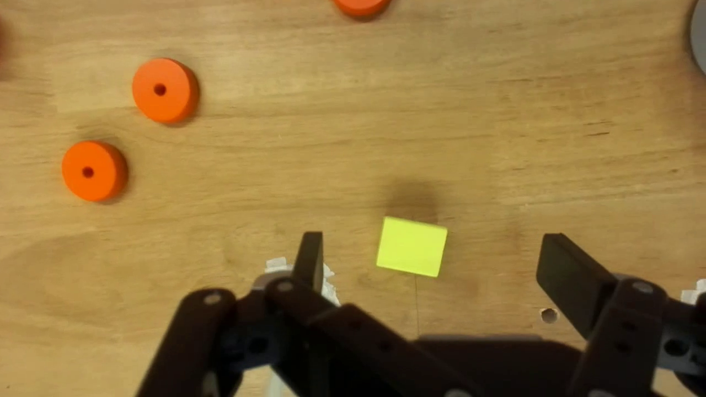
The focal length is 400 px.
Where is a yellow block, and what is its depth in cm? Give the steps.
Position in the image: (411, 246)
Opposite edges: (379, 240), (443, 253)
Span in the image = sqrt((443 - 379)**2 + (253 - 240)**2) = 65 px
Real span ~ 3.5 cm
Depth = focal length * real span / span in the image = 400 * 3.5 / 65 = 21.5 cm
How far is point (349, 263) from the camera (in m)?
0.253
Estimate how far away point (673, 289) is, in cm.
24.1
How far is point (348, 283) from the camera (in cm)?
25.5
